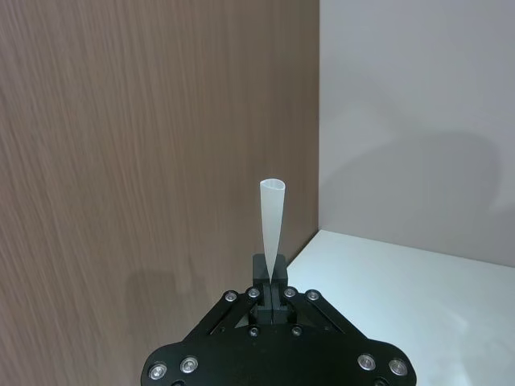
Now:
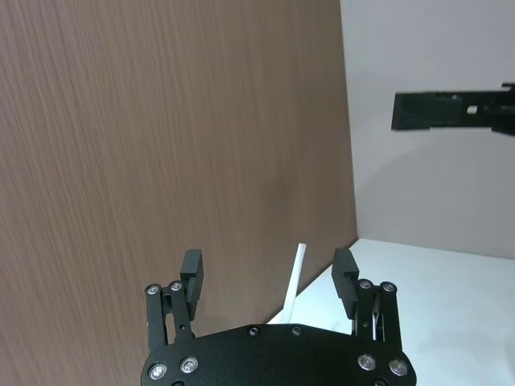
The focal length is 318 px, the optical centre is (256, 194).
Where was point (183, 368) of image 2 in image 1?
on the gripper
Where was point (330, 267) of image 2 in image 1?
[292, 263]
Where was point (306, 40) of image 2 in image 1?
[283, 22]
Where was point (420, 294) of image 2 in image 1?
[381, 294]
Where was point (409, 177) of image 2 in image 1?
[374, 174]
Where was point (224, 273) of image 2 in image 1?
[191, 288]
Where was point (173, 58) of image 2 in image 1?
[136, 40]
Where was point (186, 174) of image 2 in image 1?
[150, 184]
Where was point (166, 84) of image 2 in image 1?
[127, 73]
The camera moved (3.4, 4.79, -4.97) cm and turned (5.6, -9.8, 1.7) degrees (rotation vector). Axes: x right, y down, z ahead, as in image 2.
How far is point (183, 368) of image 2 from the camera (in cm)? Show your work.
Match in image 1: it moves with the camera, so can't triangulate
Estimated depth ≈ 12.0 cm
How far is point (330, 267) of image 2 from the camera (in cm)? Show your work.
Match in image 1: (292, 263)
Lens distortion: small
With the camera's turn undone = (292, 263) rotated by (-5.6, 9.8, -1.7) degrees = (353, 298)
Parallax in y = 298 − 267 = 31 px
Pixels from centre = 298 − 194 = 104 px
Depth = (focal length × move down − pixels from centre × move ahead) ÷ parallax = (318 × 4.79 − 104 × (-4.97)) ÷ 31 = (1523.22 − (-516.88)) ÷ 31 = 2040.1 ÷ 31 = 65.8 cm
